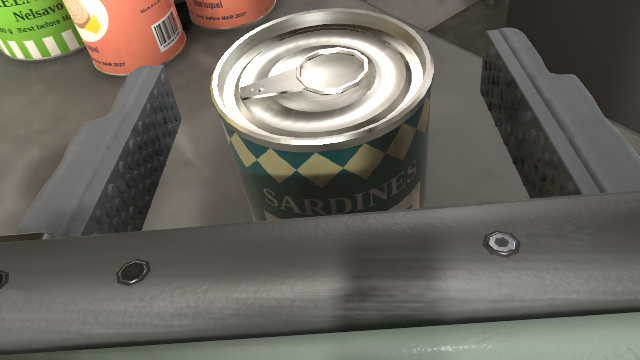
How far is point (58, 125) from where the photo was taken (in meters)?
0.268

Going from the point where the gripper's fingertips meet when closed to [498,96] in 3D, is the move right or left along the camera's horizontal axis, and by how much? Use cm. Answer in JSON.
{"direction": "right", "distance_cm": 4.6}

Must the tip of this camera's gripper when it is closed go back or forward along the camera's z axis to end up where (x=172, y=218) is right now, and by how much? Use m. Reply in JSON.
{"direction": "forward", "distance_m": 0.056}

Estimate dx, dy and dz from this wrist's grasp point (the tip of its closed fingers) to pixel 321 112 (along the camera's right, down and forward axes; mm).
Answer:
(-1, 15, -40)

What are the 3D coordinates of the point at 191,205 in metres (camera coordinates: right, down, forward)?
(-0.053, 0.011, 0.221)

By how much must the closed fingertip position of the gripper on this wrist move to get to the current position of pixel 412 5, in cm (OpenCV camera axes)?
(33.2, -59.7, 176.9)

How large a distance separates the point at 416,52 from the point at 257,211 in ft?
0.189

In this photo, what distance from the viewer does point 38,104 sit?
28.2 cm

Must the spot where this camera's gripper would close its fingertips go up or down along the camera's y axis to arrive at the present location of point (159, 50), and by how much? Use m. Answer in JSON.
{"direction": "up", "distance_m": 0.038}

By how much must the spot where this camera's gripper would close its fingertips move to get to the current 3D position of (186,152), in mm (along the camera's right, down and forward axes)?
(-62, 18, 82)

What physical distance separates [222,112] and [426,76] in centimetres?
4.7

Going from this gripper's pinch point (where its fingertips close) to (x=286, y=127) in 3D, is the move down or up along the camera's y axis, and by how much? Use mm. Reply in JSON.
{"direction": "down", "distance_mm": 19}

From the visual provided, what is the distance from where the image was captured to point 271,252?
75mm

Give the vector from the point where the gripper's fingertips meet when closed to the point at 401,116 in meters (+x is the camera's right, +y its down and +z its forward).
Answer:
(0.016, 0.017, -0.047)

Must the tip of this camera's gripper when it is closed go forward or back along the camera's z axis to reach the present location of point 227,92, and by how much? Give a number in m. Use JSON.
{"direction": "back", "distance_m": 0.029}

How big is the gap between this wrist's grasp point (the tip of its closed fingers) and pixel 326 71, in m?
0.028

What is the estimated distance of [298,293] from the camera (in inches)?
2.70

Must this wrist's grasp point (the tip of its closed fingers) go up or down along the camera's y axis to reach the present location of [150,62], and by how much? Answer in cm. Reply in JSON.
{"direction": "up", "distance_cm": 3.2}

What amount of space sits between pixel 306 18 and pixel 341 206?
0.055 metres

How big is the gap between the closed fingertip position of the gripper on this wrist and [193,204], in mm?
90
